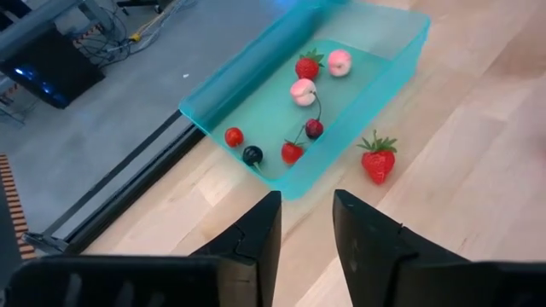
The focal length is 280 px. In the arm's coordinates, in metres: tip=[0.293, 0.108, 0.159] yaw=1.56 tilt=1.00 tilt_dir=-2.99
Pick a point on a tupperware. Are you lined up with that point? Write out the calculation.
Tupperware: at (342, 94)
Spot straight below the gripper: (334, 288)
Gap right in the picture ≈ 0.039 m
Gap up in the picture ≈ 0.230 m
Picture right, in the arm's axes = (cos(yaw), sin(yaw)) = (cos(1.56), sin(1.56)) = (0.011, 1.000)
Picture up, in the arm's axes = (-sin(yaw), cos(yaw)) = (-1.000, 0.011)
Move = gap right × picture right + gap up × picture up = 0.039 × (0.011, 1.000) + 0.230 × (-1.000, 0.011) = (-0.230, 0.042) m
New position = tip + move = (0.293, 0.108) + (-0.230, 0.042) = (0.063, 0.150) m
Length of the move = √((-0.230)² + 0.042²) = 0.234 m
Lined up (within 0.02 m)? 0.234 ≥ 0.02, so no
